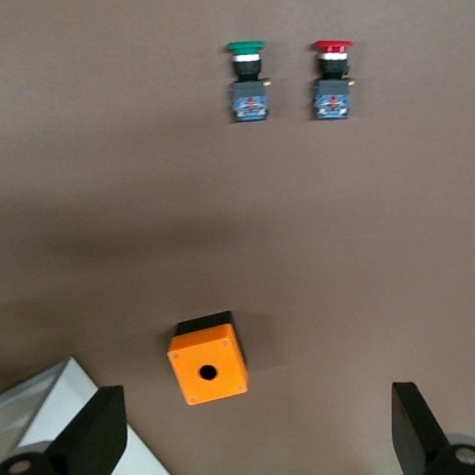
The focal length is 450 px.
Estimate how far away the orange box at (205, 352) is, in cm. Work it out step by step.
Physical size ≈ 9.9 cm
Edge pixels: (197, 318), (216, 399)
Size in the image = √((216 - 197)² + (399 - 318)²) = 83 px
Depth = focal length · physical size / size in the image = 450 · 9.9 / 83 = 53.7 cm
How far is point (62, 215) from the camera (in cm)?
51.7
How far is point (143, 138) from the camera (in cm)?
49.5
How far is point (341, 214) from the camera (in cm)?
53.8
